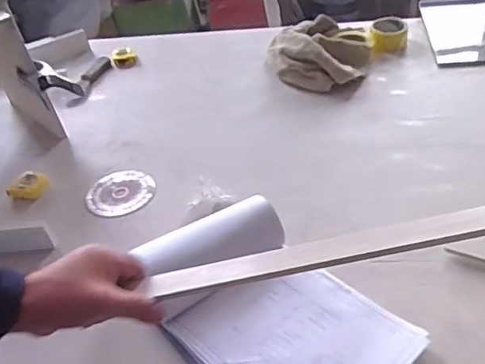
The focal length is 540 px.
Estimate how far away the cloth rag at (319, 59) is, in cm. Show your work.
Edge pixels: (267, 54), (371, 54)
True size ≈ 23.2 cm
Size in pixels = 371 − 267 = 104 px
Distance from the camera = focal length × true size / size in pixels = 540 × 23.2 / 104 = 120.5 cm
